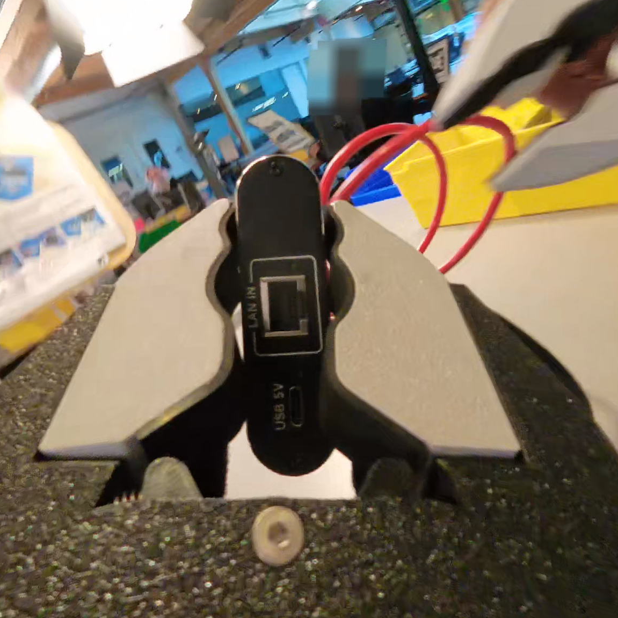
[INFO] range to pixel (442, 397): 7.4 centimeters.
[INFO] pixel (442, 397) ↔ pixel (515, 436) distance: 1.1 centimeters.
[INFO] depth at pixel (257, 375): 10.9 centimeters.
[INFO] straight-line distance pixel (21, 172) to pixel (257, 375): 58.7 centimeters.
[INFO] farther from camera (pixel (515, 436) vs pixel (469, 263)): Pixel (469, 263).
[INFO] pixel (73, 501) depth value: 5.9 centimeters.
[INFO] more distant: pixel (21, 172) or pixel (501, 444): Pixel (21, 172).
